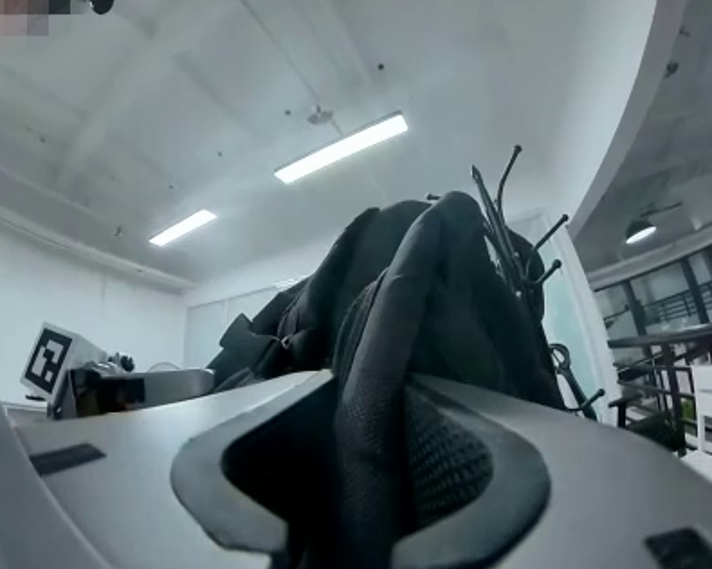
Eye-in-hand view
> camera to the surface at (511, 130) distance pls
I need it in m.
2.40
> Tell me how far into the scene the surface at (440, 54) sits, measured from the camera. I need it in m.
1.89
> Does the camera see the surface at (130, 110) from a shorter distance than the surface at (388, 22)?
No.
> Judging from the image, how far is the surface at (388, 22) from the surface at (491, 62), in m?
1.05
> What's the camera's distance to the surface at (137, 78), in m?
1.74
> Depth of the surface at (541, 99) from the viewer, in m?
1.76
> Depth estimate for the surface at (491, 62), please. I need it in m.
1.86
